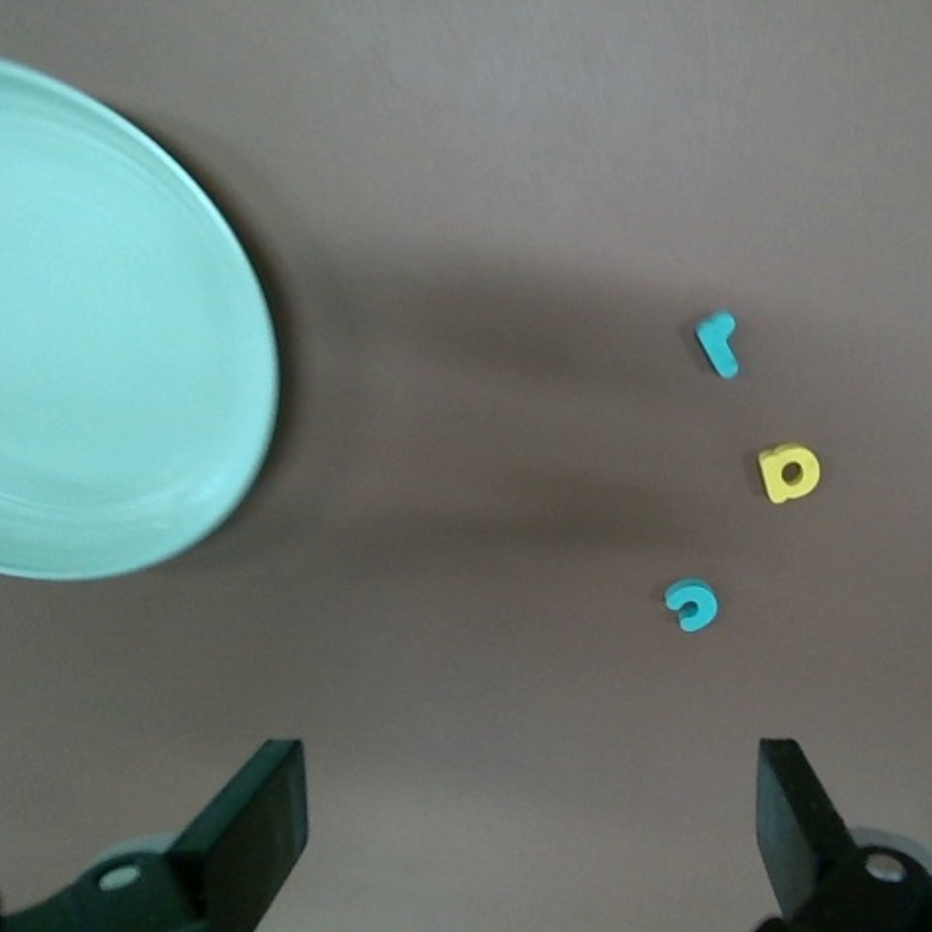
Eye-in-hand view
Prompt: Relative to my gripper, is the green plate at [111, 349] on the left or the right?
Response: left

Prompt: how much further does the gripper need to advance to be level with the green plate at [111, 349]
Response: 15.2cm

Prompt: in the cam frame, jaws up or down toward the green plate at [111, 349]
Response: up

